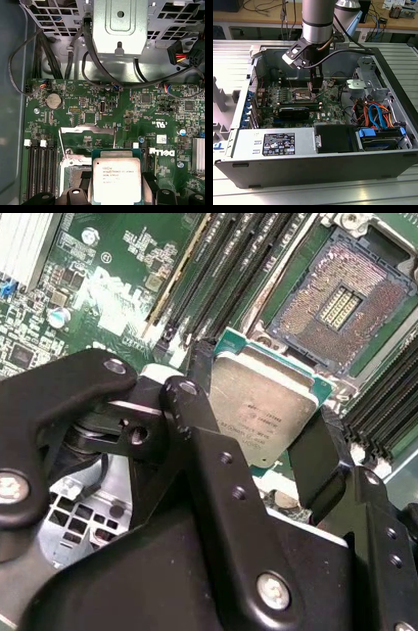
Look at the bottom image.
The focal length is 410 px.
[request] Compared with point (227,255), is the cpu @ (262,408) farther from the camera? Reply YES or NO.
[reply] NO
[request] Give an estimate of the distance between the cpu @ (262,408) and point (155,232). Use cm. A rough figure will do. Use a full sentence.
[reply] Measured in 3D, the distance from the cpu @ (262,408) to point (155,232) is 10 cm.
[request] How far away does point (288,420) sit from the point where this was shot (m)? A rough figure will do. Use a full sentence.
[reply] Seen from the camera, point (288,420) lies at a depth of 0.15 m.
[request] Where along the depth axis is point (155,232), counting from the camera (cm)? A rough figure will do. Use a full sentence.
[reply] Point (155,232) is at a depth of 19 cm.
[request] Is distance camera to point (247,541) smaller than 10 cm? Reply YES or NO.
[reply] YES
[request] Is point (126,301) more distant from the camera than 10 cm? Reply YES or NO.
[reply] YES
